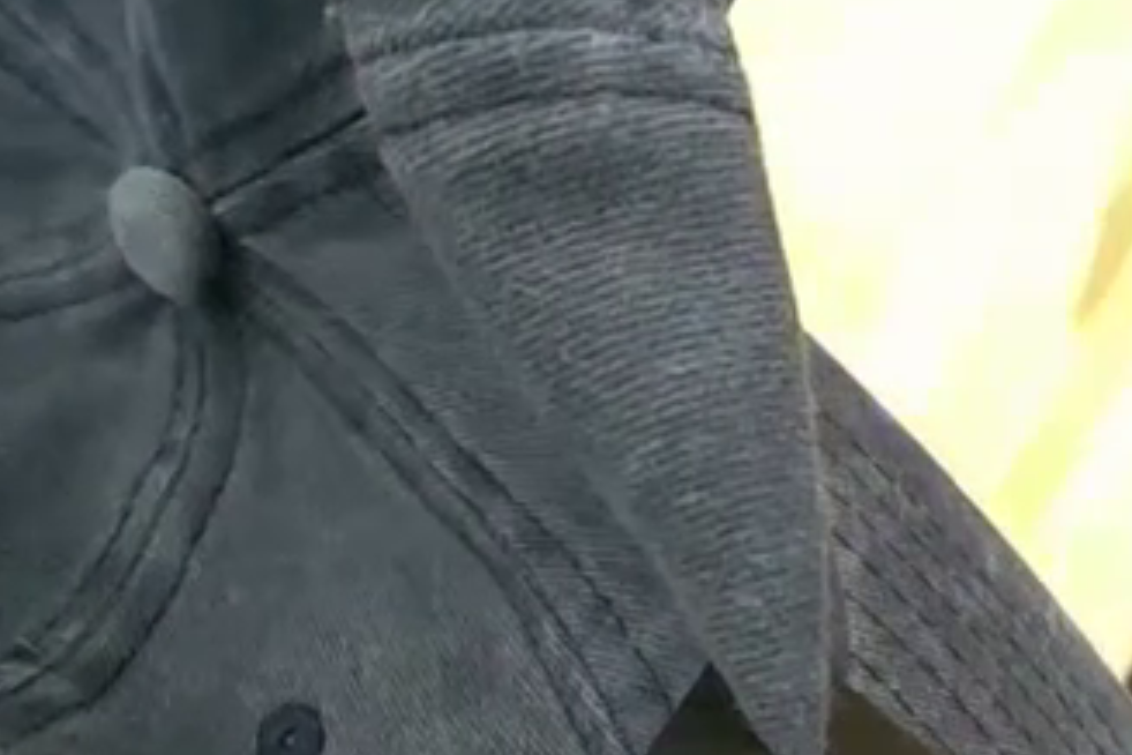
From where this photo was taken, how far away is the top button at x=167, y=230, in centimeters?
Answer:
13.9
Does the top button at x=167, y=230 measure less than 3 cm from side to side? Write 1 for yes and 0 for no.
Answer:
1
